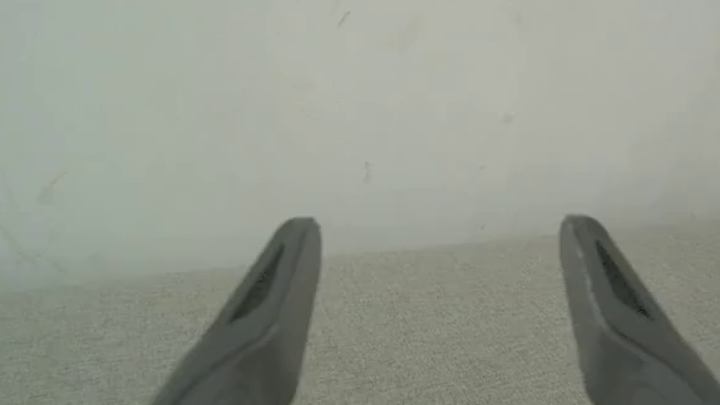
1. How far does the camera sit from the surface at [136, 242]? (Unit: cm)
51.9
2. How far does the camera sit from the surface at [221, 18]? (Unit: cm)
44.0
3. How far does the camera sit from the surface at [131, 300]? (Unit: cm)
36.9
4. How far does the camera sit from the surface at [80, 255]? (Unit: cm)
51.5
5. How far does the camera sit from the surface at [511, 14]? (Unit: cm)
48.1
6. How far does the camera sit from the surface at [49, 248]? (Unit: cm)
50.8
